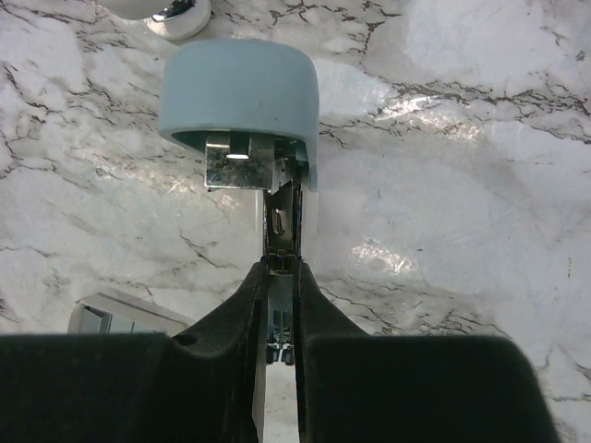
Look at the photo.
(1) What's the as-the-crow-flies distance from the surface at (x=239, y=403) to the surface at (x=364, y=124) (inches)? No need to be exact.
Solution: 5
(2) Please report the distance between the lens and the stapler at (x=239, y=92). In inches, please. No need to be exact.
Solution: 2
(3) As seen in the photo, which lies farther from the camera: the surface at (x=252, y=258) or the surface at (x=239, y=403)?
Solution: surface at (x=252, y=258)
(4) Checking: how far is the surface at (x=364, y=124) from my camera right now (inches)? No need to be exact.
Solution: 7
(5) In this picture, how far from the camera is the surface at (x=571, y=375) (inches)? No need to be exact.
Solution: 8
(6) I need to know: is the surface at (x=325, y=119) nearer the camera than the surface at (x=51, y=306) is? Answer yes or no.
Solution: Yes.
(7) From the camera, how far is the surface at (x=6, y=115) (inches)? No need to be exact.
Solution: 7
(8) need distance the stapler at (x=239, y=92) to the surface at (x=252, y=258)
In inches, please. No need to be exact.
Solution: 5
